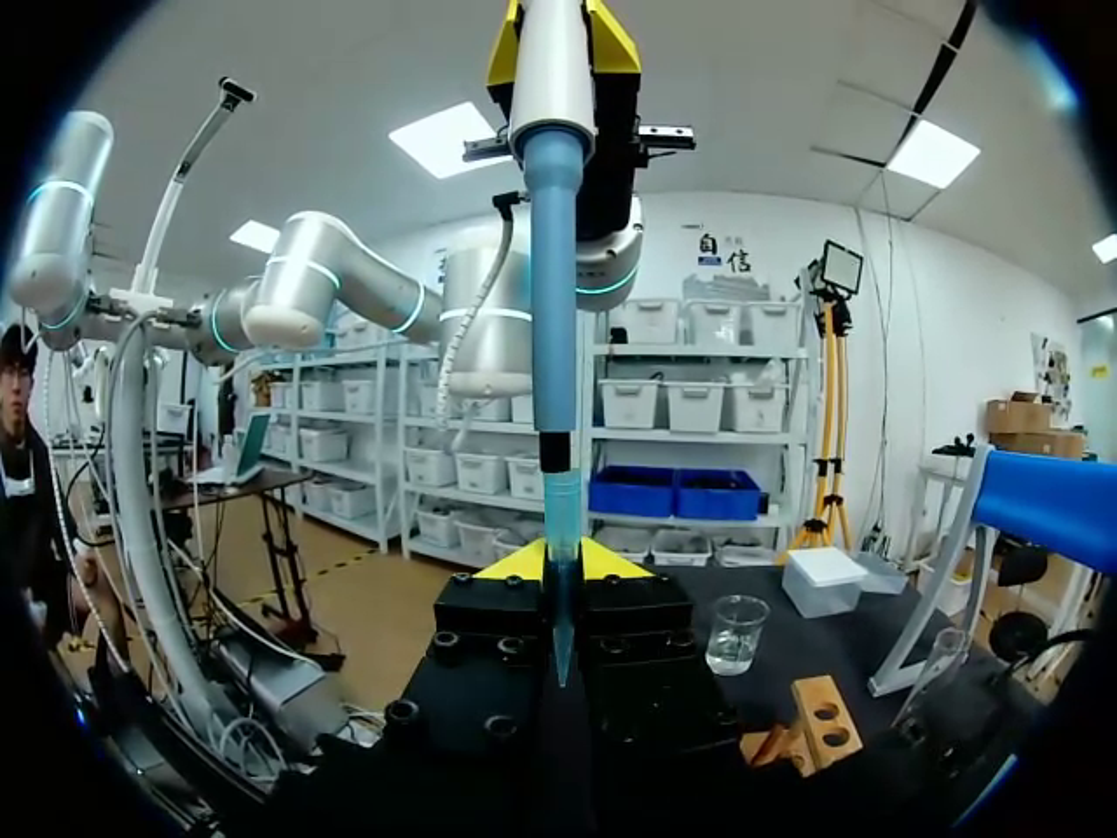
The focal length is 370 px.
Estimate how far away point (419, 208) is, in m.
2.57
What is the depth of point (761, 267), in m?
2.08
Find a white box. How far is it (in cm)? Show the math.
Location: (625, 397)
Endpoints: (604, 404), (655, 404)
Size in the image = 655 − 604 = 51 px
Real size ≈ 24.4 cm
Depth = focal length × real size ÷ size in the image = 370 × 24.4 ÷ 51 = 177.0 cm
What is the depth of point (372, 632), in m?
1.28
